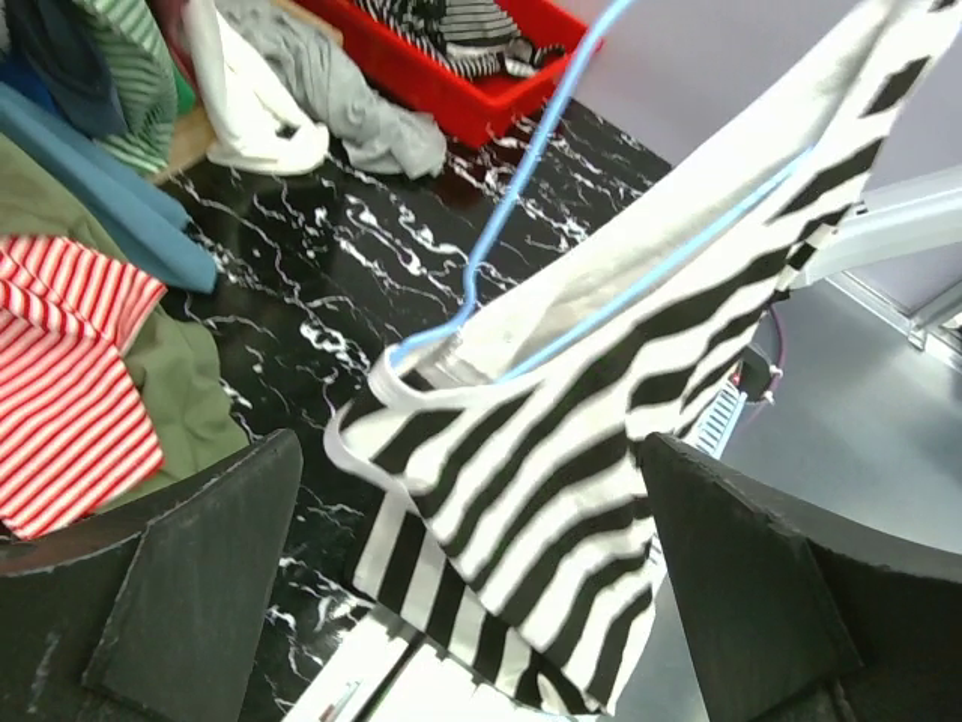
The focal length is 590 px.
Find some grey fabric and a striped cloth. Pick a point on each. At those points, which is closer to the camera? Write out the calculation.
Grey fabric: pixel (388, 139), depth ≈ 62.9 cm
Striped cloth: pixel (78, 439), depth ≈ 36.3 cm
Comparison: 36.3 < 62.9
Answer: striped cloth
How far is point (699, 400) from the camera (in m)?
0.351
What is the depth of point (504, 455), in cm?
28.6
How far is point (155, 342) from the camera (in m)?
0.398
